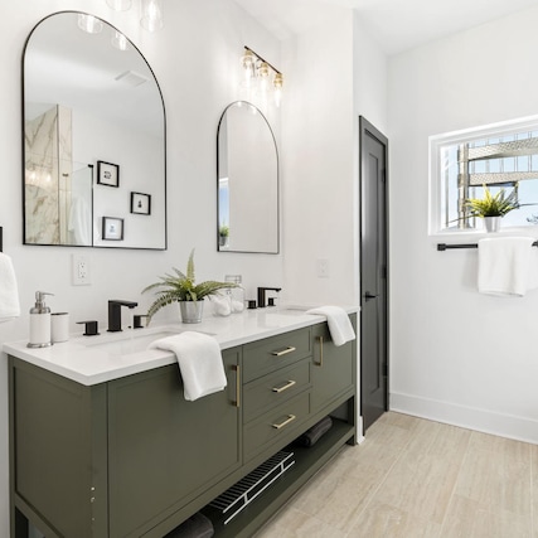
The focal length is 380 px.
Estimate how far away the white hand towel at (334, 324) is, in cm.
201.0
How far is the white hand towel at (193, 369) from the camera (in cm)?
119.8
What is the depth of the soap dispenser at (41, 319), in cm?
126.5
